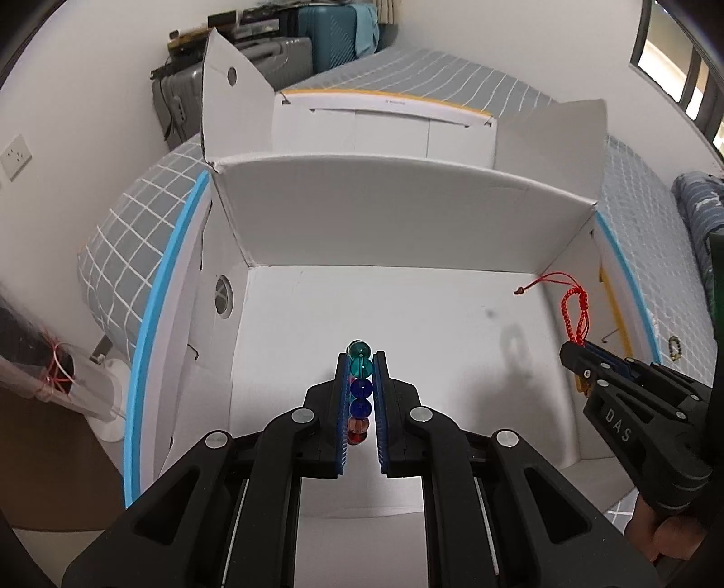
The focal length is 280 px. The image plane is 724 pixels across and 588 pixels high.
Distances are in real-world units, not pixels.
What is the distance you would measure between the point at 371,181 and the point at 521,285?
206 mm

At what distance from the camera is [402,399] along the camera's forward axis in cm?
8.3

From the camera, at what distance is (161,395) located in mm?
103

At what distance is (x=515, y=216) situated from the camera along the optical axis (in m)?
0.206

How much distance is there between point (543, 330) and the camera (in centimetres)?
24.7

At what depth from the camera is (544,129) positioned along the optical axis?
0.242 meters

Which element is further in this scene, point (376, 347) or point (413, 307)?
point (413, 307)

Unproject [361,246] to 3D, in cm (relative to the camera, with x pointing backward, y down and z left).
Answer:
(-24.2, -4.4, -0.1)

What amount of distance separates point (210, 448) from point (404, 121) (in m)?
0.425

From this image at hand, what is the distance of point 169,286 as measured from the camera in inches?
4.64

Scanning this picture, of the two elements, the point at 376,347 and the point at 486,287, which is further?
the point at 486,287

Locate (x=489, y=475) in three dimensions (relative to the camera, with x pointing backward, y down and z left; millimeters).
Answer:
(-56, 47, -34)

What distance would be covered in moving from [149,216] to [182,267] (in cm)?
25.1

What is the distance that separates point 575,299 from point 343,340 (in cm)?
23.7

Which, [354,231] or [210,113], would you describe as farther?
[354,231]

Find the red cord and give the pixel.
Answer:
(575, 312)

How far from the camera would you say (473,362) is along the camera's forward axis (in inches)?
8.90

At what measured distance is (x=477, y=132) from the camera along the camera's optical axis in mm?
354

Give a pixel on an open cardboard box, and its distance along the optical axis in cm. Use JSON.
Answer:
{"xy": [398, 235], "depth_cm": 23.1}
